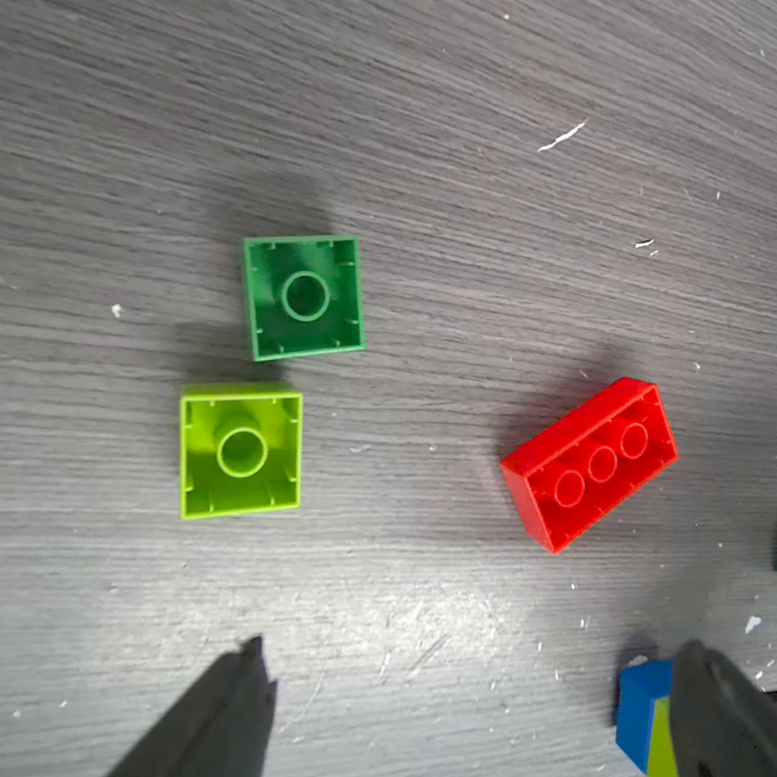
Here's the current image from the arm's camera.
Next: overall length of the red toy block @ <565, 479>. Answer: 2.6 inches
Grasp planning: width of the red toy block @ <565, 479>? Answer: 1.5 inches
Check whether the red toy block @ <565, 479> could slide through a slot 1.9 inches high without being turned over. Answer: yes
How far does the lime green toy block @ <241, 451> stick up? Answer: 0.9 inches
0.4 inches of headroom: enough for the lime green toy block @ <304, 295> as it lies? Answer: no
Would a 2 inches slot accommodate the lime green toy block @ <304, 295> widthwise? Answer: yes
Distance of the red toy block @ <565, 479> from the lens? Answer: 8.7 inches
